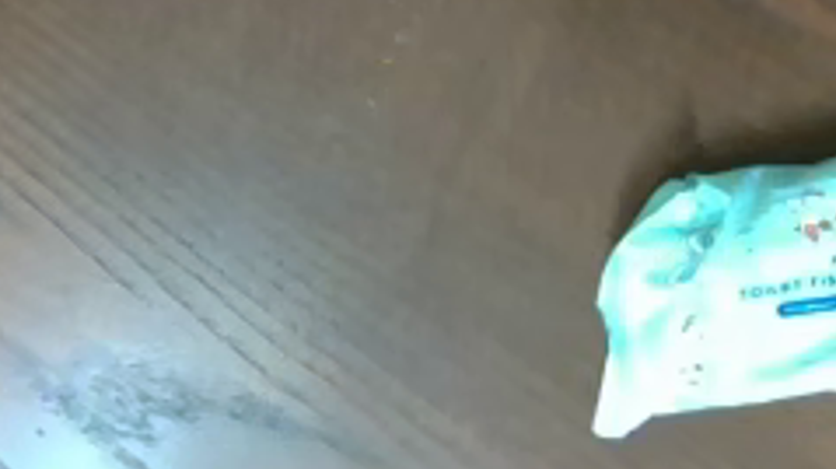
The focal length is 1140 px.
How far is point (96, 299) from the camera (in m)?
0.373
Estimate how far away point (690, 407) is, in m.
0.331
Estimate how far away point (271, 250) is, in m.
0.370
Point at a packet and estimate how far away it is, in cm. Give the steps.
Pixel: (802, 278)
Edges: (784, 168), (810, 393)
Span in pixels = sqrt((810 - 784)**2 + (393 - 168)**2) = 226 px
Physical span ~ 6.6 cm
Distance from the camera = focal length * physical span / span in pixels = 1140 * 6.6 / 226 = 33.3 cm
